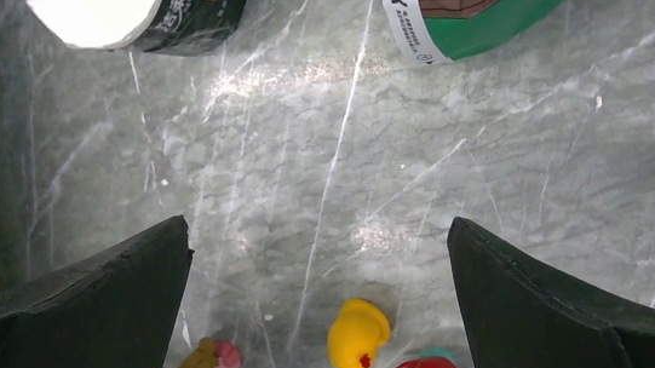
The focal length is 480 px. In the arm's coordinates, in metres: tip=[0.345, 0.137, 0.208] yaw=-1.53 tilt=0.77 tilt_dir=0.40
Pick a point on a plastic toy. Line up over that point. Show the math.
Plastic toy: at (358, 331)
Going straight down, the gripper lands at: (420, 152)
Offset right in the picture: about -0.032 m
Offset up in the picture: about -0.120 m
Picture right, in the arm's axes = (cos(yaw), sin(yaw)) = (cos(-1.53), sin(-1.53)) = (0.041, -0.999)
Picture up, in the arm's axes = (-sin(yaw), cos(yaw)) = (0.999, 0.041)
Move = offset right * picture right + offset up * picture up = -0.032 * (0.041, -0.999) + (-0.120) * (0.999, 0.041) = (-0.121, 0.027) m
New position = tip + move = (0.345, 0.137) + (-0.121, 0.027) = (0.224, 0.164) m
Length of the move = sqrt((-0.121)^2 + 0.027^2) = 0.124 m
Lined up to begin with (within 0.02 m)? 0.124 >= 0.02, so no
